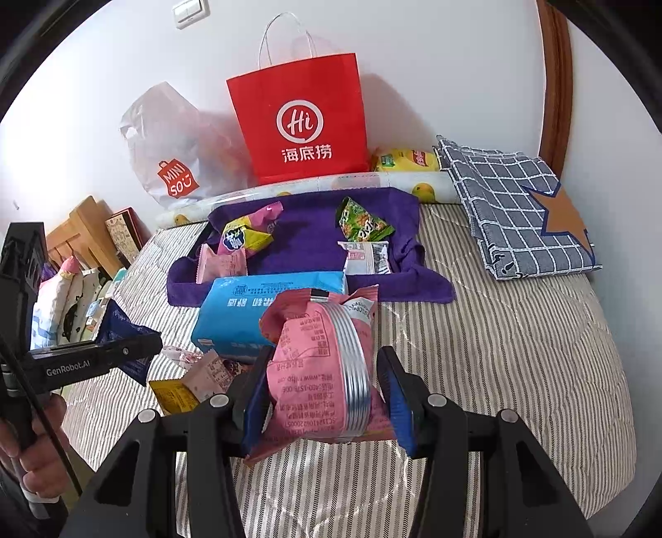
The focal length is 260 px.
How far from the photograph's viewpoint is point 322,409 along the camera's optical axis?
84mm

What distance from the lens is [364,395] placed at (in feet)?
0.29

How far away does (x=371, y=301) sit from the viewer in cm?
13.1

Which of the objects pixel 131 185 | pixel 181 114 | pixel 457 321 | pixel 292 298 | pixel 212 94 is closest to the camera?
pixel 292 298

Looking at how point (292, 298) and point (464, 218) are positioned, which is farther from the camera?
point (464, 218)

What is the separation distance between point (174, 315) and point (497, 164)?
2.082 feet

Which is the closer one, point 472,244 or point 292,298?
point 292,298

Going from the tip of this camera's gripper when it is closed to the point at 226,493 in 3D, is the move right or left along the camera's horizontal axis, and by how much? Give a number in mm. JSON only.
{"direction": "left", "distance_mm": 23}

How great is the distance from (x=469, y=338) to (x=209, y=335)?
0.890 ft

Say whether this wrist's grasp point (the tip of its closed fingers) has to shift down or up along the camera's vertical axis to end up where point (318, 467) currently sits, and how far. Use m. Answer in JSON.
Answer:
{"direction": "down", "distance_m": 0.123}

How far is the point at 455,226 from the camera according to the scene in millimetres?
372

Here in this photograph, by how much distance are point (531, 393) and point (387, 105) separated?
1.834 feet

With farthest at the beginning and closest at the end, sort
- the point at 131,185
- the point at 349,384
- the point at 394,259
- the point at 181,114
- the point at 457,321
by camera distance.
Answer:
the point at 131,185, the point at 181,114, the point at 394,259, the point at 457,321, the point at 349,384

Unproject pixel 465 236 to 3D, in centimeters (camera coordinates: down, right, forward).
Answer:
(-8.1, 21.8, 35.4)

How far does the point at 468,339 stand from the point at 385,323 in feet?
0.32

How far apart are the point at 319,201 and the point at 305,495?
16.51 inches

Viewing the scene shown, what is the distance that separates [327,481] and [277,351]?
16.6cm

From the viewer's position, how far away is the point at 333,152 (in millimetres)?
414

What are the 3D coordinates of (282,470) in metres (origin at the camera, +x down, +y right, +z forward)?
(0.166, -0.040, 0.187)

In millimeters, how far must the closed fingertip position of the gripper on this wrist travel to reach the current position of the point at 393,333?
156

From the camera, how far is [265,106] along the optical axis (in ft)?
1.16

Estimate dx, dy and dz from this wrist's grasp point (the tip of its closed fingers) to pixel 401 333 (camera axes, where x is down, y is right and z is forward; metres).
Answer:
(0.013, 0.080, 0.138)

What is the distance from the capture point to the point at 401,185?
399 mm

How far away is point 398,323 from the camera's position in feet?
0.90

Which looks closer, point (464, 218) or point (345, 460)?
point (345, 460)

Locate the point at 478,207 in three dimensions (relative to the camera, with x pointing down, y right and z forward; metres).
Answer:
(-0.115, 0.216, 0.304)

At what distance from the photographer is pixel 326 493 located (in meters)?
0.17
